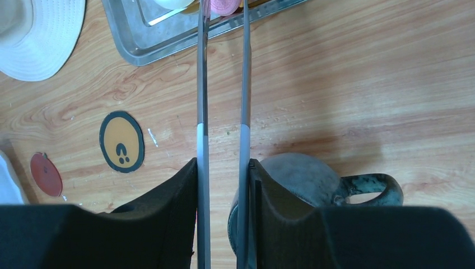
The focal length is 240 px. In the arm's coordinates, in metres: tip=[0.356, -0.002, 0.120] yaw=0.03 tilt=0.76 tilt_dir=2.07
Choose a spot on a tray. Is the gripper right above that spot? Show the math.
Tray: pixel (154, 31)
Spot straight below the gripper: (272, 132)
Offset right in the image ≈ -0.137 m
Offset up in the image ≈ 0.107 m
Image right, in the arm's axes = (cos(yaw), sin(yaw)) = (cos(0.03), sin(0.03)) = (1.000, 0.030)
Image up, in the arm's axes = (-sin(yaw), cos(yaw)) = (-0.030, 1.000)
Move = offset right · image right + offset up · image up = -0.137 · (1.000, 0.030) + 0.107 · (-0.030, 1.000) = (-0.140, 0.103) m
Target = tip + move = (0.356, -0.002) + (-0.140, 0.103) = (0.216, 0.101) m
Length of the move = √((-0.140)² + 0.103²) = 0.174 m
Lined up (within 0.02 m)? 0.174 ≥ 0.02, so no
